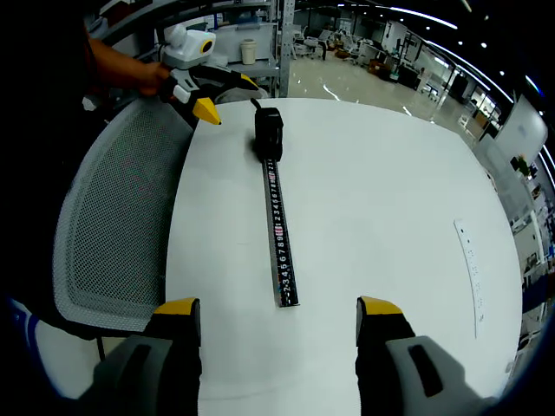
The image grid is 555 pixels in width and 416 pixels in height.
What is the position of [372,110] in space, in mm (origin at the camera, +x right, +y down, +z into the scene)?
(301, -339, 473)

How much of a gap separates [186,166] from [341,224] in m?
0.30

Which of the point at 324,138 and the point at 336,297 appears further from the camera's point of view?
the point at 324,138

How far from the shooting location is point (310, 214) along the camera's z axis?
0.28m

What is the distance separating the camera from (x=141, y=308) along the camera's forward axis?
6.85 inches

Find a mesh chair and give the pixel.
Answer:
(113, 225)

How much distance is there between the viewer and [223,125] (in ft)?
1.27

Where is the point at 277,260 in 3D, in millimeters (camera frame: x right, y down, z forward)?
(-4, 59, 228)

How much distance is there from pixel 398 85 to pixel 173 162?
5.09 meters

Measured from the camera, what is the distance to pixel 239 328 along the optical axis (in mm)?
196

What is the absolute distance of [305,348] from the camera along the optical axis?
7.30 inches

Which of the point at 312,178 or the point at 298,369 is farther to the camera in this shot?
the point at 312,178

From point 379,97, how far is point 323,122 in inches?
120.01

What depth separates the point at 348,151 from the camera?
355 mm

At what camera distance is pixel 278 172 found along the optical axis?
317 mm

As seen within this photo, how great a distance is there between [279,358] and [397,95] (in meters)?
4.19

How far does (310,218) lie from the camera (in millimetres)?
275

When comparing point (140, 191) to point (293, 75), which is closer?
point (140, 191)
